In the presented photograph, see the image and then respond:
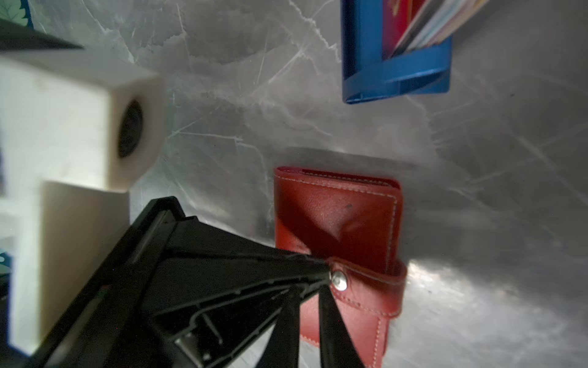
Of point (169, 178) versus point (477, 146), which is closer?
point (477, 146)

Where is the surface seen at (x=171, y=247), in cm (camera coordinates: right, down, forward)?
(-6.4, 3.1, 10.1)

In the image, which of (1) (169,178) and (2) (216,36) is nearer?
(2) (216,36)

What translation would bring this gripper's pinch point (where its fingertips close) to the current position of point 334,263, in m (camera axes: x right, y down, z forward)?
(0.017, -0.009, 0.015)

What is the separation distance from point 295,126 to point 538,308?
14.0cm

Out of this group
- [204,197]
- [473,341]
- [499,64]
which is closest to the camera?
[499,64]

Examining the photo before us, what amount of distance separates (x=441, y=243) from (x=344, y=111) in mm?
79

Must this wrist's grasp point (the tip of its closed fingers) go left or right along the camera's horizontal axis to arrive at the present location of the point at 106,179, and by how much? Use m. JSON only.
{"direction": "left", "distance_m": 0.050}

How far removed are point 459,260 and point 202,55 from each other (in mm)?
209

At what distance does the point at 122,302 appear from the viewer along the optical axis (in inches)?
3.08

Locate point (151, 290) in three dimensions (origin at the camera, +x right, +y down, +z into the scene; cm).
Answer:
(-6.2, 4.3, 8.6)

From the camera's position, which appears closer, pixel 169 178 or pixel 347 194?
pixel 347 194

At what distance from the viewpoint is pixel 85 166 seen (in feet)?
0.162

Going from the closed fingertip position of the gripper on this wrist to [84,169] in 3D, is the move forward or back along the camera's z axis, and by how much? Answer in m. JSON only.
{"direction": "back", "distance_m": 0.046}

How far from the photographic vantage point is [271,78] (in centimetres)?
13.4

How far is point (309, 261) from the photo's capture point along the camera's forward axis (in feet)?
0.347

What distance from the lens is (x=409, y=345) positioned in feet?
0.391

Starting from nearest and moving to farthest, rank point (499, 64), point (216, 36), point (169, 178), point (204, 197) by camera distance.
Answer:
point (499, 64)
point (216, 36)
point (204, 197)
point (169, 178)

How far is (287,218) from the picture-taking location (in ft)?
0.416

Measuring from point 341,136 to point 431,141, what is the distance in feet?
0.142

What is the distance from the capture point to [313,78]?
0.119 meters

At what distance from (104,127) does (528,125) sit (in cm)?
13.6

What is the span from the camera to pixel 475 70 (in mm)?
83

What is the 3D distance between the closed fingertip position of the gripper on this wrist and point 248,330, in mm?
36

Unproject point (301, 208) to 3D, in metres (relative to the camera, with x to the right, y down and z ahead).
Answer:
(0.000, 0.015, 0.121)

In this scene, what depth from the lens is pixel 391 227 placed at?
0.324 ft

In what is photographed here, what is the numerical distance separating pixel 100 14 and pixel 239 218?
28.6 cm
